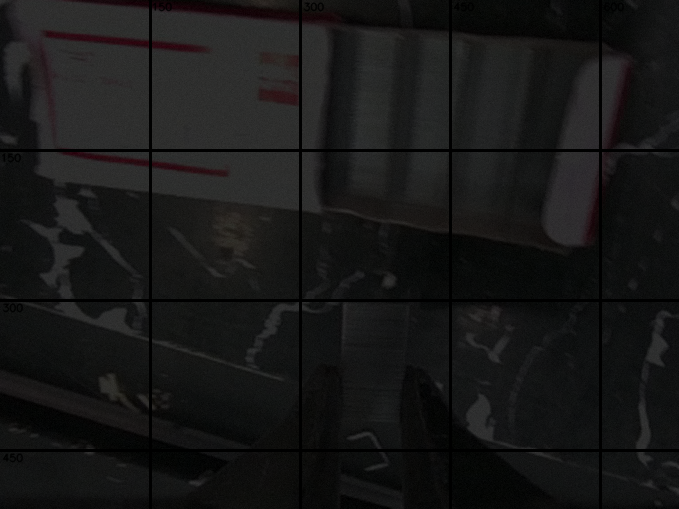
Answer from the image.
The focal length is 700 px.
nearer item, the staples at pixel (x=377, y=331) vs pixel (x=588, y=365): staples at pixel (x=377, y=331)
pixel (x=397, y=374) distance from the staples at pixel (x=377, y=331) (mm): 11
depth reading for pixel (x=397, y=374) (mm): 138
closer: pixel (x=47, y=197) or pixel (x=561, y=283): pixel (x=561, y=283)
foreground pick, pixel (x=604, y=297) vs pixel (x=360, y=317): pixel (x=360, y=317)
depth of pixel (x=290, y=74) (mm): 143
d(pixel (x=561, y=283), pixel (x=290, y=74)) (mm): 75
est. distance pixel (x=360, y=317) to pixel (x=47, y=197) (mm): 95
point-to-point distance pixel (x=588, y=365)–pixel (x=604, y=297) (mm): 18
